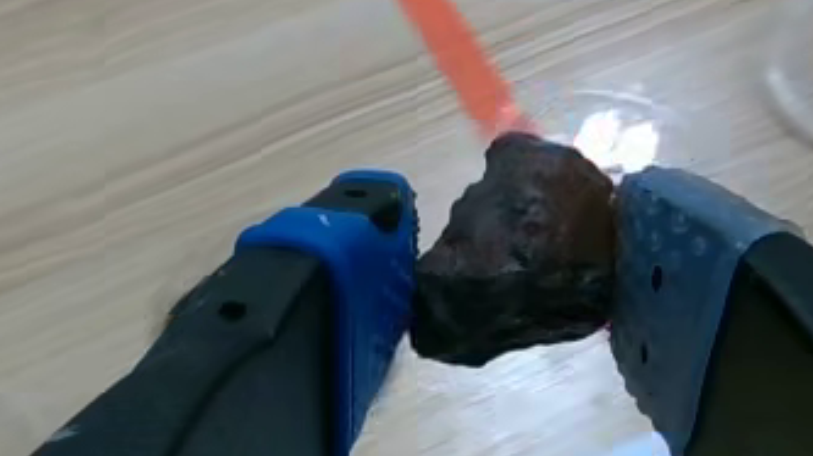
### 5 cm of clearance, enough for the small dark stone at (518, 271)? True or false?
true

